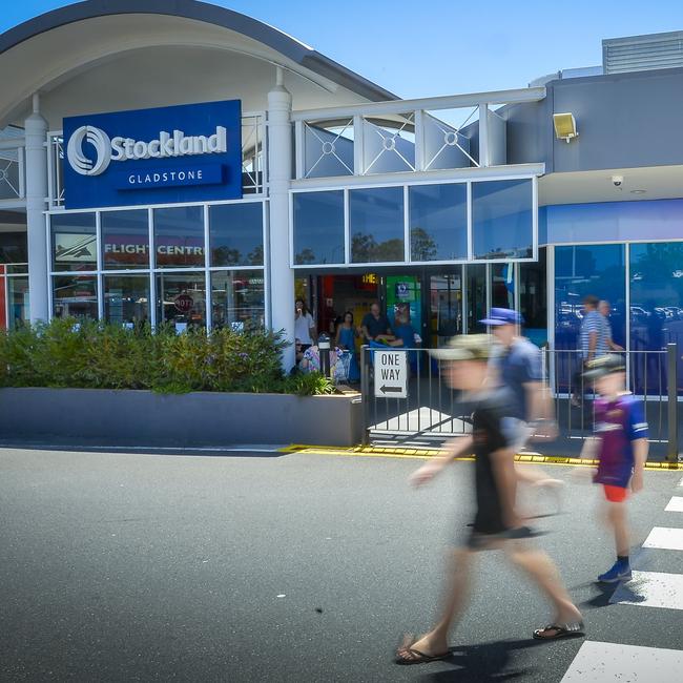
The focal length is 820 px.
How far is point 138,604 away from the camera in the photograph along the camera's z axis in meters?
5.57

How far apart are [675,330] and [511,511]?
11274mm

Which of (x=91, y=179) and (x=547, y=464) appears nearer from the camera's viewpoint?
(x=547, y=464)

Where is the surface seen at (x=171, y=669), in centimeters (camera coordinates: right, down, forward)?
(-94, 182, 458)

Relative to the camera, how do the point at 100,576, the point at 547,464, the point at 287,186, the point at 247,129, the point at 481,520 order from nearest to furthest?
1. the point at 481,520
2. the point at 100,576
3. the point at 547,464
4. the point at 287,186
5. the point at 247,129

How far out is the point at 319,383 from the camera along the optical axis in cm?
1181

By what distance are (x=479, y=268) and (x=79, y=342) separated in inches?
306

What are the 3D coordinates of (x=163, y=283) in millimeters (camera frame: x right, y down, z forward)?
(-3033, -993, 14047)

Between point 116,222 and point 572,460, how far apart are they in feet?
28.6

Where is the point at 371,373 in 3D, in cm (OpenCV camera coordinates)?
(44, 47, 1211)

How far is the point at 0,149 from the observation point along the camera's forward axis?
1555cm

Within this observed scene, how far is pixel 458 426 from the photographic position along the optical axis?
12.0 meters

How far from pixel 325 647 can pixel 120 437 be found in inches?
334

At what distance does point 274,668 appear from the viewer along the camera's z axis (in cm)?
458

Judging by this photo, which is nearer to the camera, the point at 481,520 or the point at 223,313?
the point at 481,520

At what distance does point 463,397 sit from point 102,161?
35.9 feet

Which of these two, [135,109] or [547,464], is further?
[135,109]

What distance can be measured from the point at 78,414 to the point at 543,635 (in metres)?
9.65

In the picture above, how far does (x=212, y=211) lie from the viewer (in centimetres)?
1364

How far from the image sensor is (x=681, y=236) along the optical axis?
571 inches

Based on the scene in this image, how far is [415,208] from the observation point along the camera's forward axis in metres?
12.5

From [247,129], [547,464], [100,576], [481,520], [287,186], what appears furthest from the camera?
[247,129]

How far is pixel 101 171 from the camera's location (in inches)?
561
